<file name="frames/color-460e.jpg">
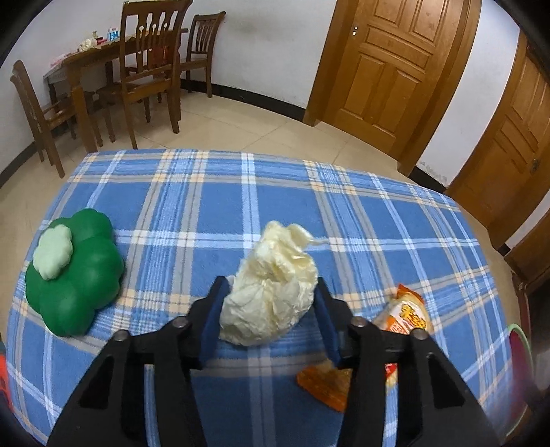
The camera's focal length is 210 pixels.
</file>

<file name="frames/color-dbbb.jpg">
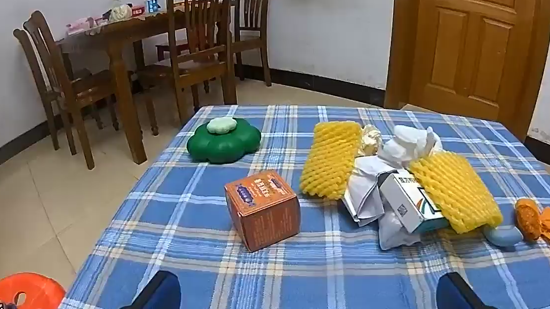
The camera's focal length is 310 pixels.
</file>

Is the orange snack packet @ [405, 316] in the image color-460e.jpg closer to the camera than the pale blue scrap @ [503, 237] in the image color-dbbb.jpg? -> Yes.
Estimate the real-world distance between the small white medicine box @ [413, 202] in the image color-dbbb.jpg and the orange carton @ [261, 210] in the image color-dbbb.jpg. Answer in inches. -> 4.6
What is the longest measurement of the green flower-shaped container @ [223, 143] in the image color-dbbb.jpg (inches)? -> 3.6
